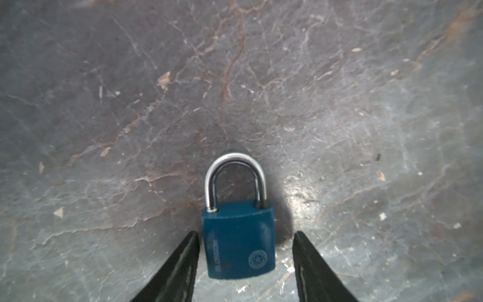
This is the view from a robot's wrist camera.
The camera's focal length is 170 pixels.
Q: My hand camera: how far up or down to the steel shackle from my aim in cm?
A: up: 4.1
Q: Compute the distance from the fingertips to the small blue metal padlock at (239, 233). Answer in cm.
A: 1.3
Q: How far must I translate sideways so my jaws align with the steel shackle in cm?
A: left: 0.1
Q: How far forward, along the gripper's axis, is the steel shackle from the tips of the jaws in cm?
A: 1.7
